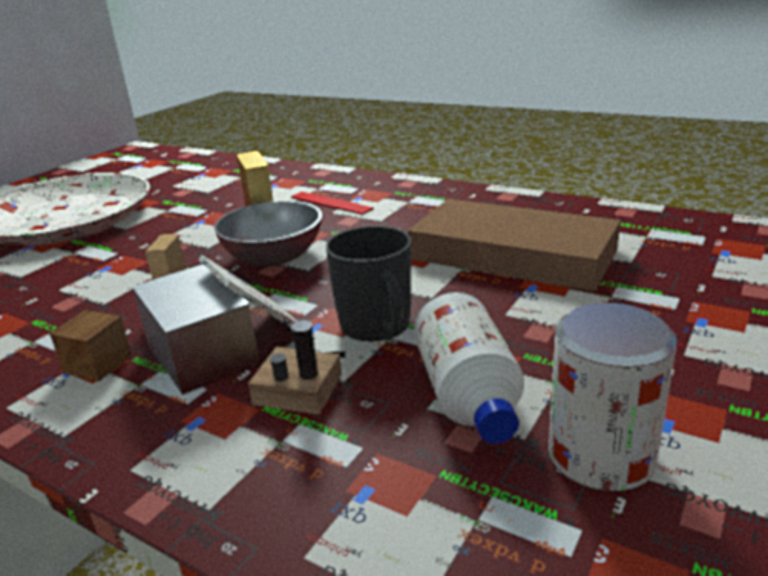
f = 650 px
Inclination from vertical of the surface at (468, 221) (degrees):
90
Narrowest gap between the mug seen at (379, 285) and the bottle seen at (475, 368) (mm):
18
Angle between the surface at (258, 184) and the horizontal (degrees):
90
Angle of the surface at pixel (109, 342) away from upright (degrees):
0
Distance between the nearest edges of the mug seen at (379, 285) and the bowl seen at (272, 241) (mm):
114
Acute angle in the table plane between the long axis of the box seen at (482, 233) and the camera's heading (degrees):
59
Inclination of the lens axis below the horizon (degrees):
28
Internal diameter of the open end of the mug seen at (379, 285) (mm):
78
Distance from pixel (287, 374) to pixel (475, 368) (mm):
164
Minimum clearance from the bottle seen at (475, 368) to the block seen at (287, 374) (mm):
69
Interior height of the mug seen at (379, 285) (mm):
86
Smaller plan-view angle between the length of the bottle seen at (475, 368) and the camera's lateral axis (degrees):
81
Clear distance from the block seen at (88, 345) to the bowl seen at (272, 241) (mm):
174
